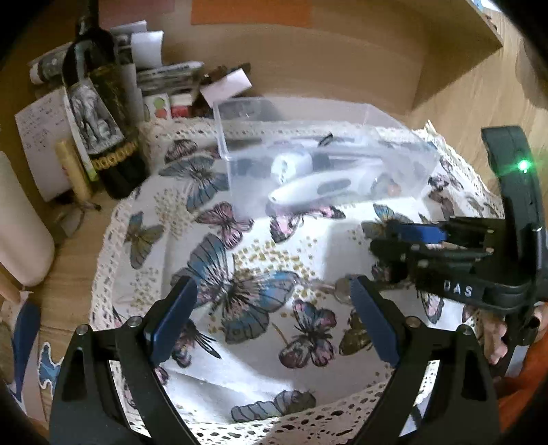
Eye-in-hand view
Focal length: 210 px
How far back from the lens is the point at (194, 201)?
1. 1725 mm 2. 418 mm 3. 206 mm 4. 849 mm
3
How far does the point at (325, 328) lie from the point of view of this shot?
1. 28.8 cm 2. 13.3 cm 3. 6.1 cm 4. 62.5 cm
2
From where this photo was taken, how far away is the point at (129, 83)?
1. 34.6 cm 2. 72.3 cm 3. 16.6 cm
3
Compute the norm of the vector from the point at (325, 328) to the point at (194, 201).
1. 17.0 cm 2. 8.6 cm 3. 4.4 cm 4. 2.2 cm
1
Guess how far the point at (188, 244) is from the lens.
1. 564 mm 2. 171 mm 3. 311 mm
2
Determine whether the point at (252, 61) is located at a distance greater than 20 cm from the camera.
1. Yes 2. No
1
